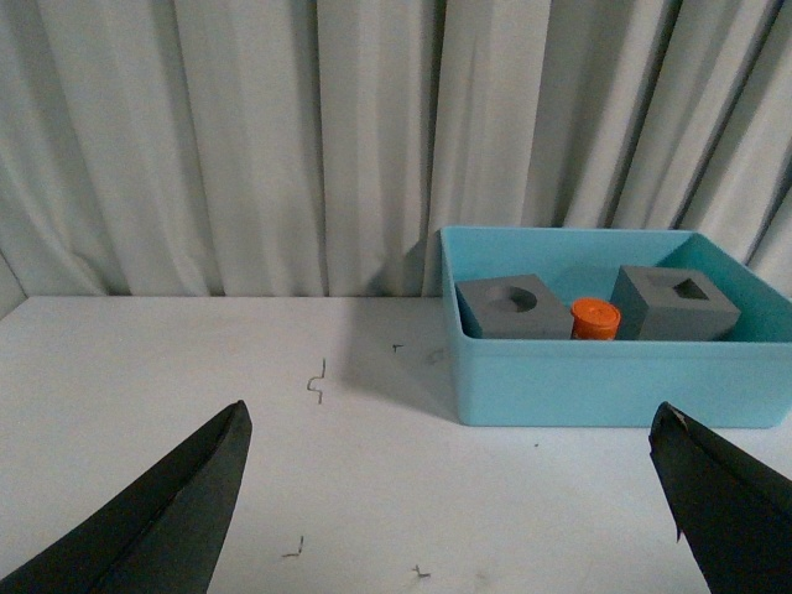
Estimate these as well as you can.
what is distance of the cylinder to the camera 44.7 centimeters.
